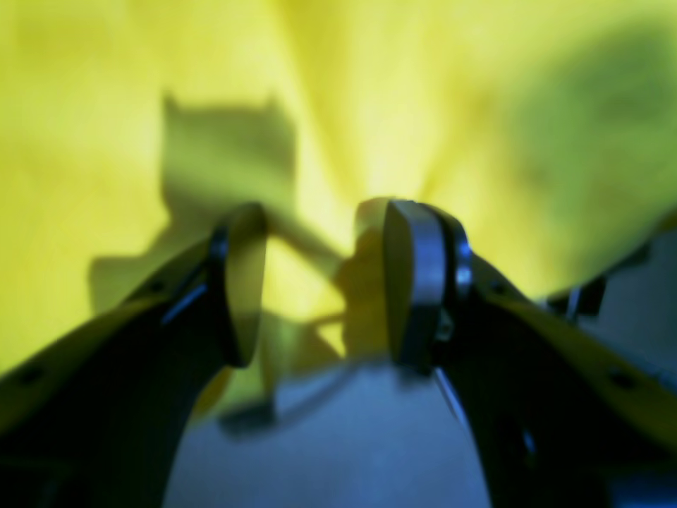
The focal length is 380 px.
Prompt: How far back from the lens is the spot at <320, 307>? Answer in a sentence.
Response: I'd say 13.3 centimeters.

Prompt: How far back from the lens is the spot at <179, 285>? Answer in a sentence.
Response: I'd say 8.2 centimeters.

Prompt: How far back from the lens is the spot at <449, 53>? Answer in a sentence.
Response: I'd say 12.0 centimeters.

